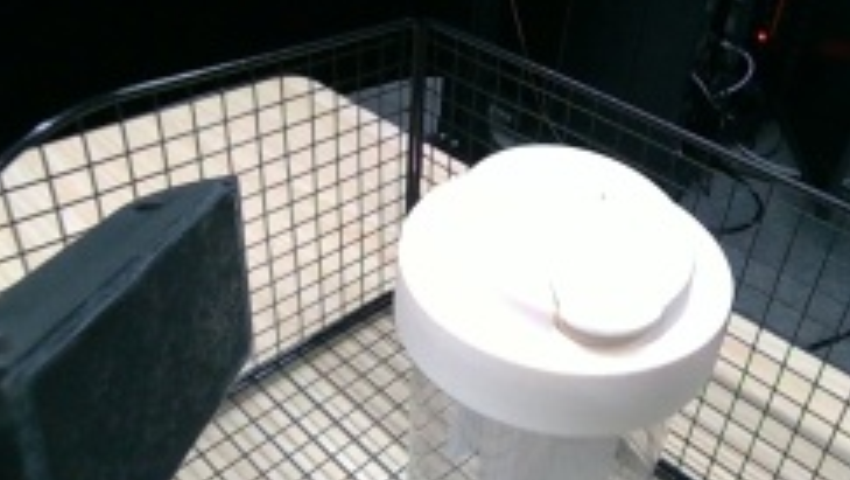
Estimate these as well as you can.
Operator: Hit the lid located at (564, 278) sideways toward the farthest side edge of the frame. Which way is that, right or left?
Robot: Left
Operator: The lid located at (564, 278) sits toward which compass direction, east or west, if this photo was taken with the camera level and looking north?
Robot: East
